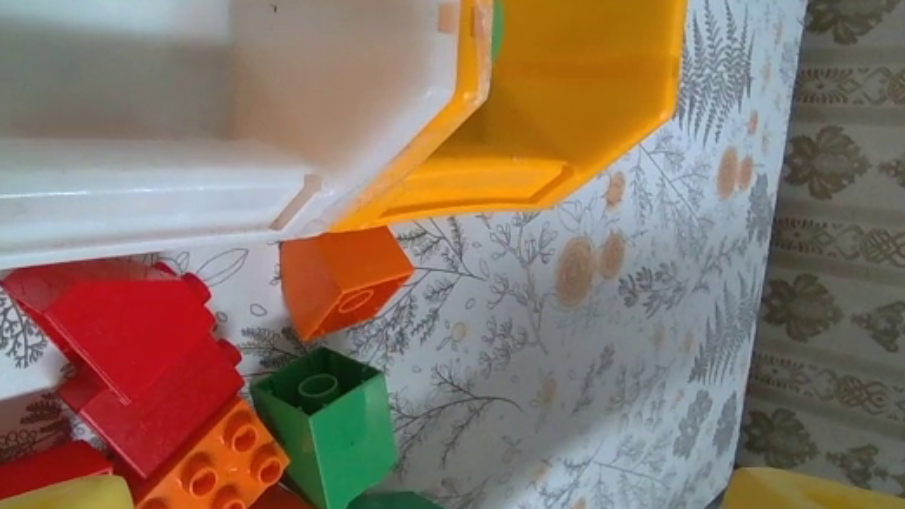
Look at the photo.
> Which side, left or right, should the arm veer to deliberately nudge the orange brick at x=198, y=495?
left
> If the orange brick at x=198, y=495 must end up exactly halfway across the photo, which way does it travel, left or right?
right
